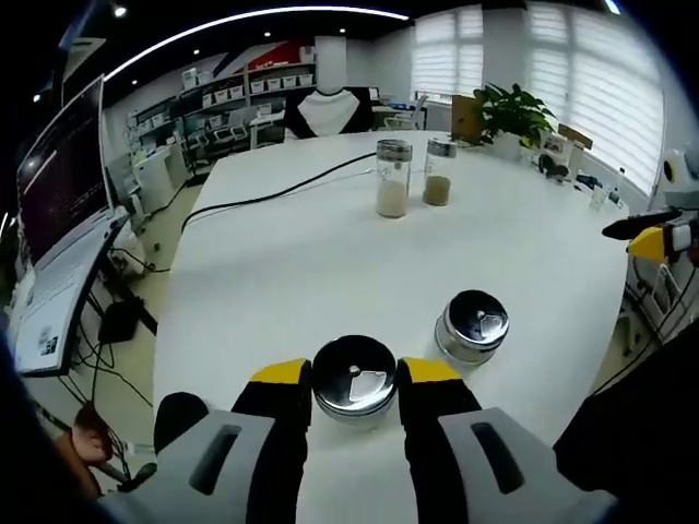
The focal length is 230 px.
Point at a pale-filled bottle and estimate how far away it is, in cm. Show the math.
Pixel: (392, 179)
Opposite edges: (378, 178), (409, 178)
Size in the image = 409 - 378 = 31 px
Actual size ≈ 4.7 cm
Depth = focal length × actual size / size in the image = 230 × 4.7 / 31 = 34.9 cm
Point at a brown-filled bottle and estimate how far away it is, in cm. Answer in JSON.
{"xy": [439, 173], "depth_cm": 36.8}
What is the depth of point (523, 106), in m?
0.615
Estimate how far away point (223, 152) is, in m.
3.341
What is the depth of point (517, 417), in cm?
13.0
